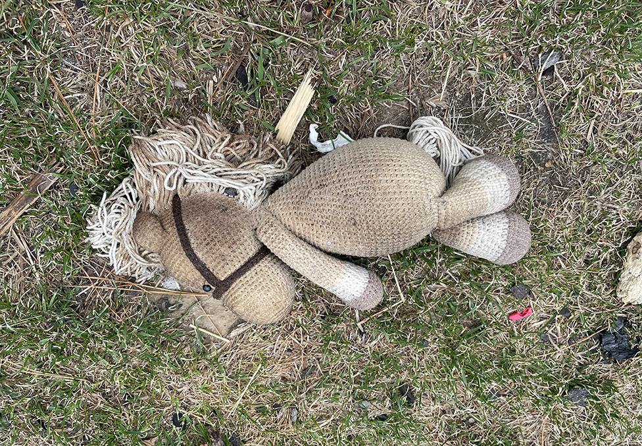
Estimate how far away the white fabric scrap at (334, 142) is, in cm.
84.3
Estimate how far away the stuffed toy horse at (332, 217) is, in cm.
77.7
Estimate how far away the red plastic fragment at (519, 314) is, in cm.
89.0
